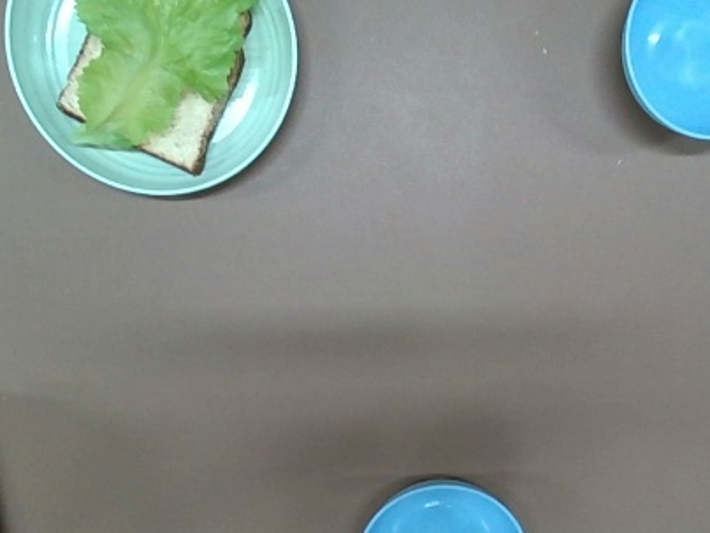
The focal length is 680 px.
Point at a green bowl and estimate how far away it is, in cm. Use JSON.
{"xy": [46, 34], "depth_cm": 48.5}
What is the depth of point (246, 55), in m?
0.496
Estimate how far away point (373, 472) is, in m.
0.566
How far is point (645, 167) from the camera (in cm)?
53.1
